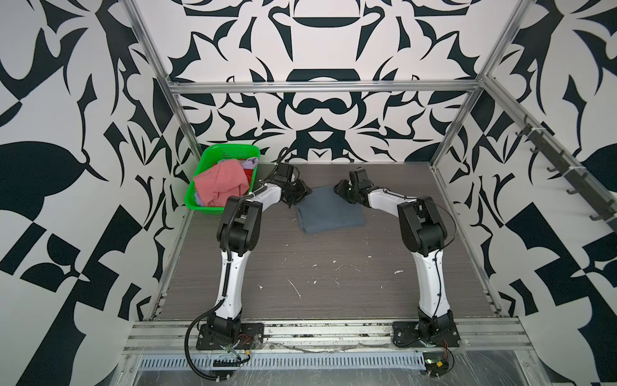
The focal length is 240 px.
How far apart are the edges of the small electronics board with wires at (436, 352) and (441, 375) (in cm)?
5.6
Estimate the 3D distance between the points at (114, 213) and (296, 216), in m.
0.605
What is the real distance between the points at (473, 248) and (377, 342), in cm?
56.7
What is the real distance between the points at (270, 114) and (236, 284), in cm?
72.3
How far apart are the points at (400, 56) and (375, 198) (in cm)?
53.3
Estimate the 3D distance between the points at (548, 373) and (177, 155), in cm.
146.8
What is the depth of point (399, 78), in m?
0.947
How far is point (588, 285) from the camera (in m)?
0.592
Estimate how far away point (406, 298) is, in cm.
82.6
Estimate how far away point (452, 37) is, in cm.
83.4
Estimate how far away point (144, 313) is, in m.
0.833
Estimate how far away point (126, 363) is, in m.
0.718
